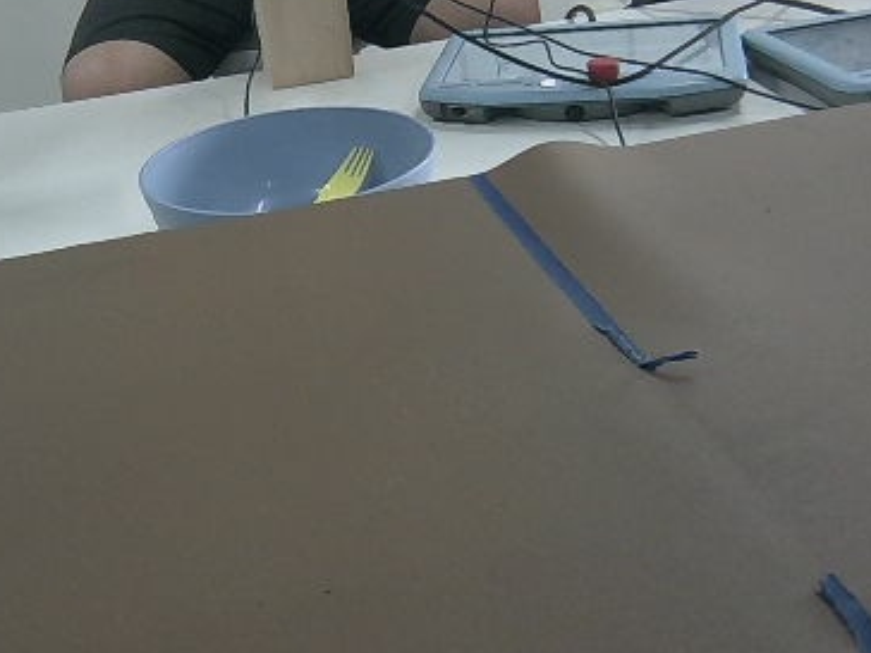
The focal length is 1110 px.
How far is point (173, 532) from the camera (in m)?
0.387
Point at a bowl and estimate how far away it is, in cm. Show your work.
Position in the image: (257, 163)
Edges: (142, 186), (429, 131)
Size in the image = sqrt((429 - 142)**2 + (186 - 131)**2) = 292 px
Real size ~ 19.4 cm
Distance from the camera = focal length * real size / size in the image = 1110 * 19.4 / 292 = 73.7 cm
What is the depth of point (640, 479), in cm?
38.5
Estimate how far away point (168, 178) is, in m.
0.743
